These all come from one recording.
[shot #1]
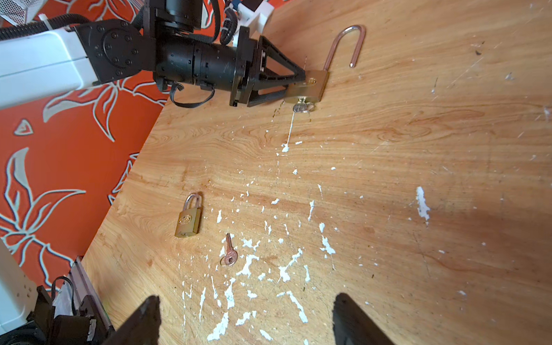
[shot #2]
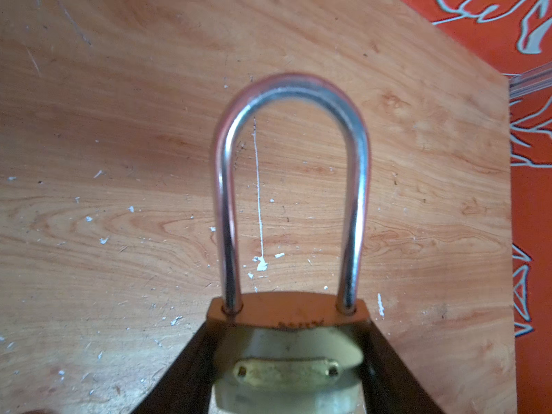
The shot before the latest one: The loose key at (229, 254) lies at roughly 30.9 centimetres from the camera.
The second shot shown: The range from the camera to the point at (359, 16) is 29.5 centimetres.
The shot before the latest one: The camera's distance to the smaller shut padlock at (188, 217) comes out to 37.0 centimetres.
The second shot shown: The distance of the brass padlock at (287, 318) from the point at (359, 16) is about 36.2 centimetres.
